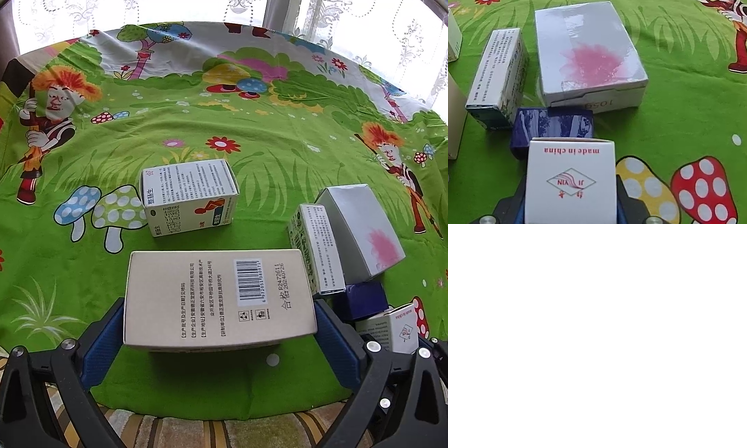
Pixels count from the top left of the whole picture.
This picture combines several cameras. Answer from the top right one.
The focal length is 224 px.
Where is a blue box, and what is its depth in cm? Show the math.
Position in the image: (552, 124)
Edge pixels: (511, 133), (594, 133)
Size in pixels = 594 − 511 = 83 px
True size ≈ 4.9 cm
Depth = focal length × true size / size in pixels = 224 × 4.9 / 83 = 13.2 cm
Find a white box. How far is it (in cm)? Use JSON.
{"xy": [571, 182], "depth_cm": 9.5}
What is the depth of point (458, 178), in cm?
14.0
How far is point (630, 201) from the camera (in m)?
0.094
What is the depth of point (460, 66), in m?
0.190
